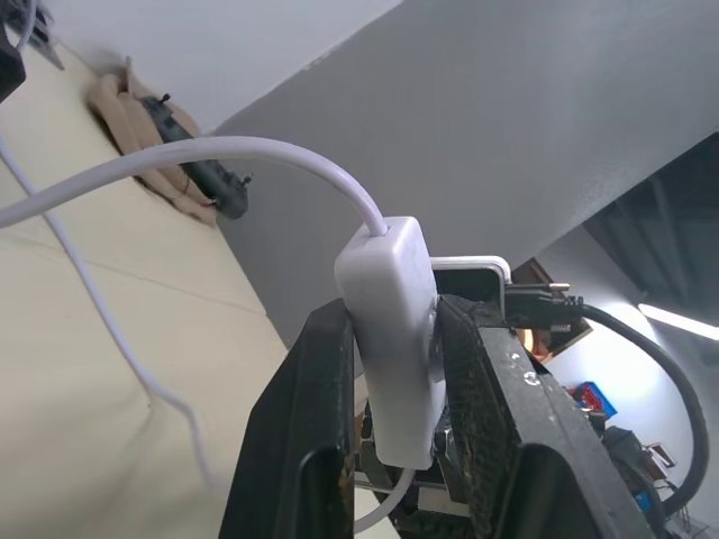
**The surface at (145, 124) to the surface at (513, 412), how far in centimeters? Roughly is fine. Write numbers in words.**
Fifty-seven centimetres

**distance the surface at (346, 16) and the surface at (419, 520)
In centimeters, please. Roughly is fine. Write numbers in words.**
Eighty-four centimetres

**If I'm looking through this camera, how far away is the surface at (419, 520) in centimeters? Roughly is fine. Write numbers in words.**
Twenty-one centimetres

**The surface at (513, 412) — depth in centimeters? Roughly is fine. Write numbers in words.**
Six centimetres

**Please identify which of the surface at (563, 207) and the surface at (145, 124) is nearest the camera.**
The surface at (145, 124)

